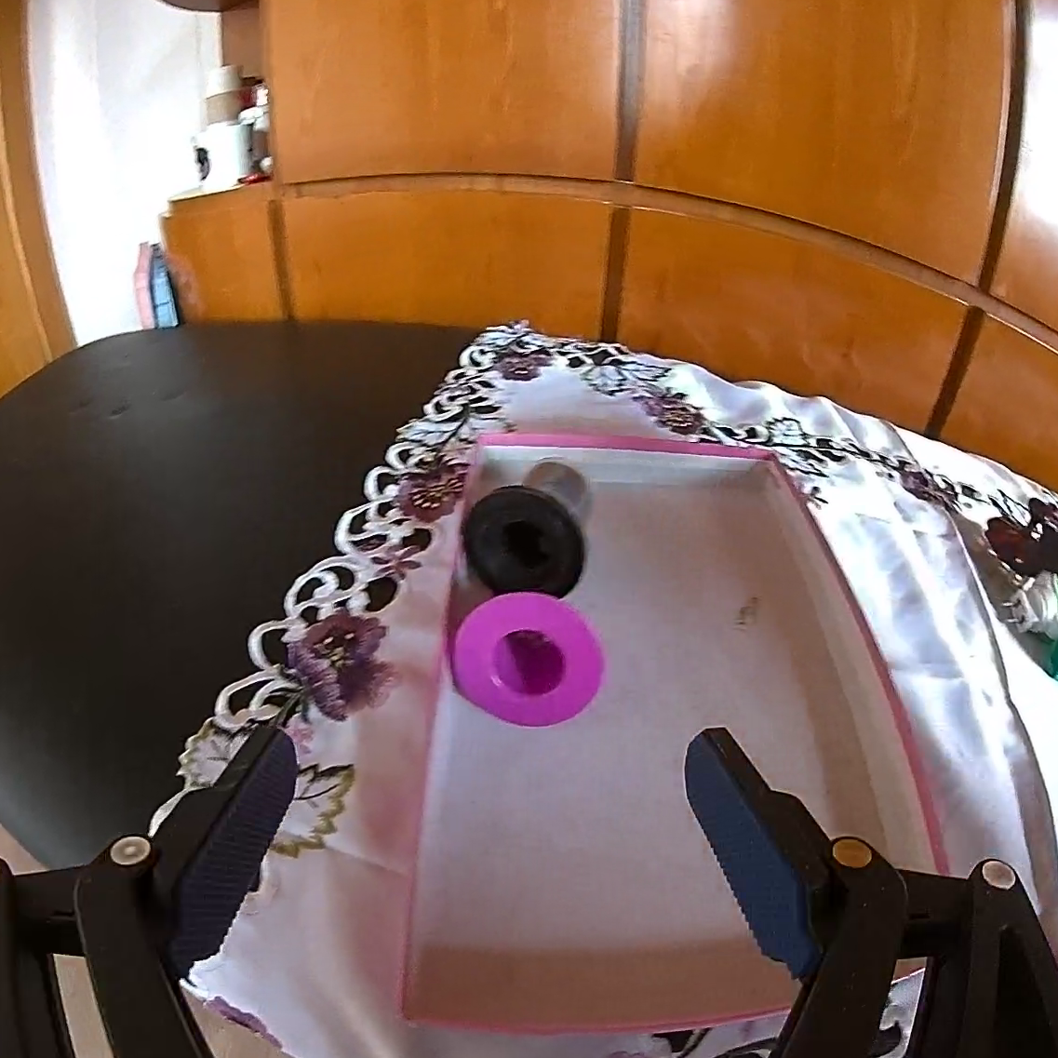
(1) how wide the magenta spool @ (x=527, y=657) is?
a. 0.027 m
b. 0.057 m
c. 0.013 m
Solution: b
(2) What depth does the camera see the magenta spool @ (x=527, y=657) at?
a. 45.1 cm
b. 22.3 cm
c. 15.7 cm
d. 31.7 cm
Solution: b
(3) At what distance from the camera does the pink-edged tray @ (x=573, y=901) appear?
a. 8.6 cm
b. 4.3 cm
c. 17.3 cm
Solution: c
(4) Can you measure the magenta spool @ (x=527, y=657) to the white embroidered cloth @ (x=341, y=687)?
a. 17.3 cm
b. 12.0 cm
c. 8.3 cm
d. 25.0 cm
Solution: c
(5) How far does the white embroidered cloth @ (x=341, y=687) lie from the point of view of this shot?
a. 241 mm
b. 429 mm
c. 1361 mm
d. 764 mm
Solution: a
